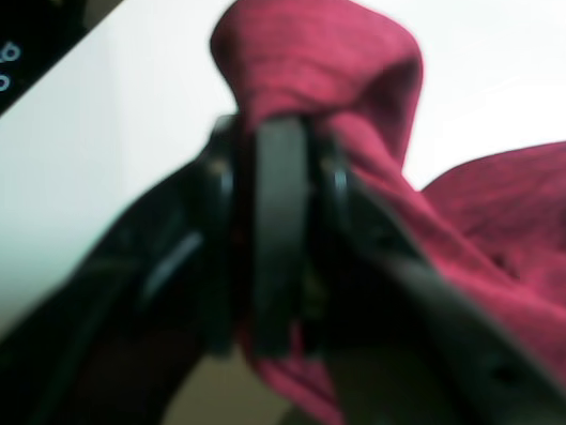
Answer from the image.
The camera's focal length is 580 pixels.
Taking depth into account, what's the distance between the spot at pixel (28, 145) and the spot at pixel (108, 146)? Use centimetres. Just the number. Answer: 3.1
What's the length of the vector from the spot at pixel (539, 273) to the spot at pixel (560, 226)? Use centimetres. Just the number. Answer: 1.9
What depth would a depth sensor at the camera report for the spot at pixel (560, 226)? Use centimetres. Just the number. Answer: 19.1
